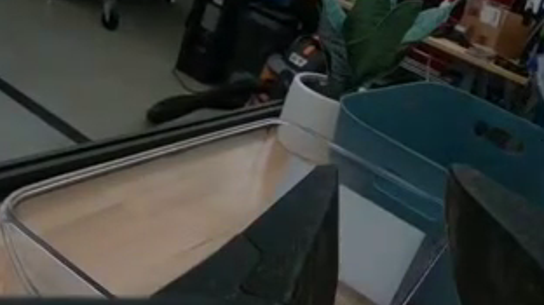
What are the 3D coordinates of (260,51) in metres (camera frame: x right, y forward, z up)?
(-0.055, 3.060, 0.549)

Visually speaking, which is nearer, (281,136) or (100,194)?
(100,194)

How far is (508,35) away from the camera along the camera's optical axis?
255.2 centimetres

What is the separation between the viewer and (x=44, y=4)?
3.62m

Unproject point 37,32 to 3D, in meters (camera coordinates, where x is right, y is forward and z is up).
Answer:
(-1.247, 3.170, 0.654)

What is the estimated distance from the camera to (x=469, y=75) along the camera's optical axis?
2.68 meters

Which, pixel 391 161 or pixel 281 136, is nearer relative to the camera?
pixel 391 161

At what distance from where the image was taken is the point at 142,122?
2589mm

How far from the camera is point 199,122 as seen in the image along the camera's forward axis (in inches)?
23.73

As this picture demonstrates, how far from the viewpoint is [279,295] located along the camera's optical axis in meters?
0.06

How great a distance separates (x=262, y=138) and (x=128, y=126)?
78.12 inches

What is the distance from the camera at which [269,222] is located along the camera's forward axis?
3.23 inches

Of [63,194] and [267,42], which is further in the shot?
[267,42]

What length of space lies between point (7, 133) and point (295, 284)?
7.647 feet

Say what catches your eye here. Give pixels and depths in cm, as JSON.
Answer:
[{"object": "bins", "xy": [389, 267], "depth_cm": 40.4}]

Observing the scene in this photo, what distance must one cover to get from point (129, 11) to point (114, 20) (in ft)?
1.49

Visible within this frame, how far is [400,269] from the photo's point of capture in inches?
15.69

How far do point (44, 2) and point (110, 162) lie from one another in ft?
11.65
